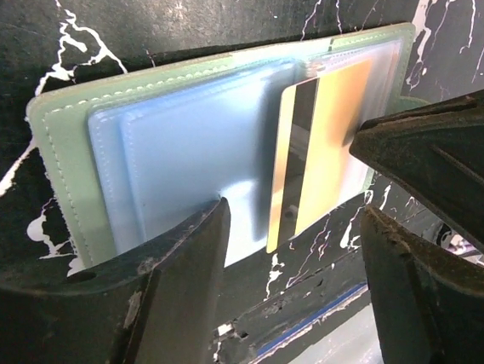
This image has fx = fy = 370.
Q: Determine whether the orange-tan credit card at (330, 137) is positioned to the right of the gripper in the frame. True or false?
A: True.
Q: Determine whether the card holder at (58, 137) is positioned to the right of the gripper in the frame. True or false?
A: False.
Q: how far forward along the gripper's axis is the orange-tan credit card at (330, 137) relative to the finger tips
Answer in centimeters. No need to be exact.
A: That'd be 4 cm.
